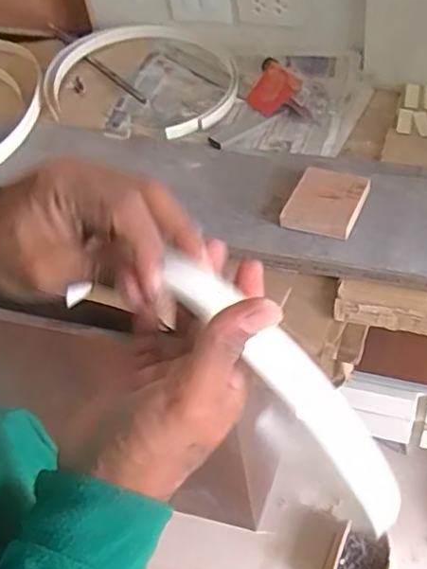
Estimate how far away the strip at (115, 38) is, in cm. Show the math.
Edge pixels: (50, 62), (237, 97)
Physical size ≈ 34.0 cm
Apparent size = sqrt((237 - 50)^2 + (97 - 62)^2) = 190 px
Focal length ≈ 620 px
Distance from the camera = focal length * physical size / apparent size = 620 * 34.0 / 190 = 110.9 cm
